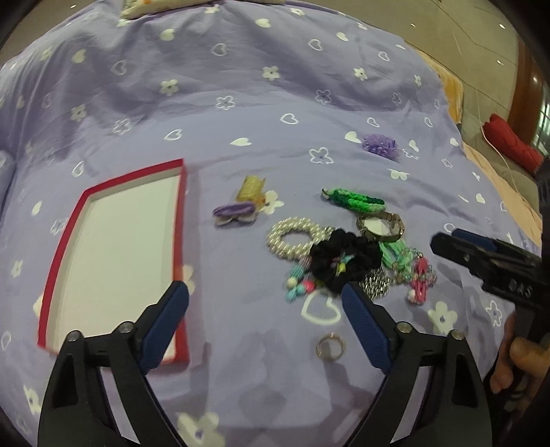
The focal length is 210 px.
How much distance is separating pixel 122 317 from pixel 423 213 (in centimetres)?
41.8

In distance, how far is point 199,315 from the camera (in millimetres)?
174

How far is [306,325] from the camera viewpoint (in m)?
0.17

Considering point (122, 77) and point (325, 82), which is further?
point (325, 82)

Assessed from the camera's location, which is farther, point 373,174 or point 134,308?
point 373,174

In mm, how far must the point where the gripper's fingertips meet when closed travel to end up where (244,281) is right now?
75

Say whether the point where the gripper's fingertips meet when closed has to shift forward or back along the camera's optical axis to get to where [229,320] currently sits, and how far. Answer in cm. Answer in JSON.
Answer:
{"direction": "forward", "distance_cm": 4.1}

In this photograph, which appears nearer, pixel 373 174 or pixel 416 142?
pixel 373 174

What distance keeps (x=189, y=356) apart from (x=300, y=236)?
168mm

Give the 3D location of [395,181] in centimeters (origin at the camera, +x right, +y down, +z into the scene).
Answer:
(21.3, -7.4, 29.7)

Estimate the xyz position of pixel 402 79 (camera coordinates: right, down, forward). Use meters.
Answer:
(0.413, -0.443, 0.425)

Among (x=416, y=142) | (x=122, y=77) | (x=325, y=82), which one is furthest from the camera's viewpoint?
(x=416, y=142)

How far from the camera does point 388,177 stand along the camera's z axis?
30.6 centimetres

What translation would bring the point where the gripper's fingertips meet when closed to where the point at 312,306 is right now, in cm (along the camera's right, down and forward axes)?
(4.3, 3.8, 5.1)

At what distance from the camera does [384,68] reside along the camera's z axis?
416mm

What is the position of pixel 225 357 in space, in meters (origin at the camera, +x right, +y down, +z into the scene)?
(-0.033, 0.108, 0.148)

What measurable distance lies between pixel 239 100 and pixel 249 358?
482 millimetres

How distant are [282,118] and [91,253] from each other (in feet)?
1.43

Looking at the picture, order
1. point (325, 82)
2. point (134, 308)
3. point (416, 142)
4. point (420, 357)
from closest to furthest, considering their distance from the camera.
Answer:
point (420, 357), point (134, 308), point (325, 82), point (416, 142)

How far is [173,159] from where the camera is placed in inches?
13.11

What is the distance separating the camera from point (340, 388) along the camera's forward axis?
0.12 meters

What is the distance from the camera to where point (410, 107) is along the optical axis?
46.5 centimetres

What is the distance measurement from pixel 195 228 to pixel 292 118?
330mm

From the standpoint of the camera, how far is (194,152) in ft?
1.12

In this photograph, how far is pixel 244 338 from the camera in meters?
0.16

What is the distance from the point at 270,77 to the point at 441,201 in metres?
0.46

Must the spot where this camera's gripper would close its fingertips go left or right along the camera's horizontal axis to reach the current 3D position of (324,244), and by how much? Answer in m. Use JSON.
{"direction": "right", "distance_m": 0.057}
